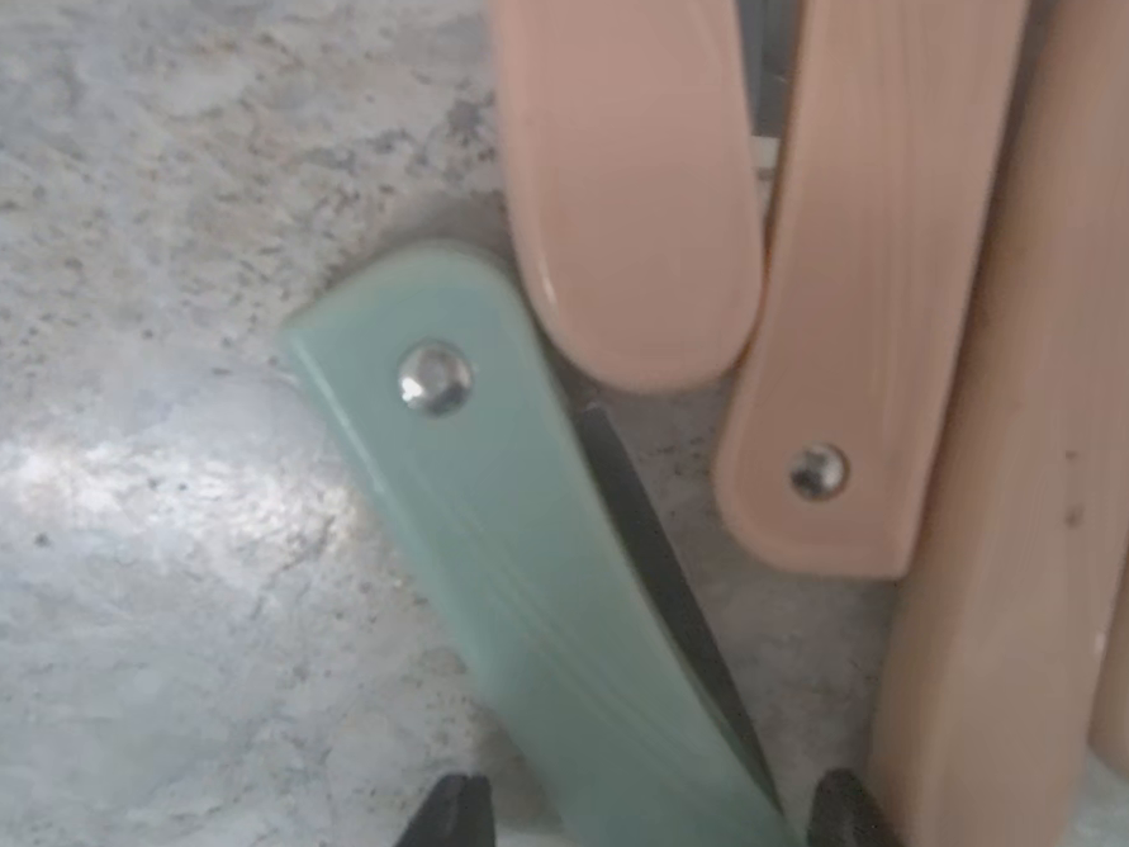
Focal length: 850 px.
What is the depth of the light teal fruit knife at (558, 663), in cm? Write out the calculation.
True size ≈ 2.4 cm
Opposite edges: (487, 704), (686, 593)
Size in pixels = √((686 - 487)² + (704 - 593)²) = 228 px
Depth = focal length × true size / size in pixels = 850 × 2.4 / 228 = 8.9 cm
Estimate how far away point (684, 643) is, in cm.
9.6
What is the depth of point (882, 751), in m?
0.097
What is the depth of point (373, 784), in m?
0.101
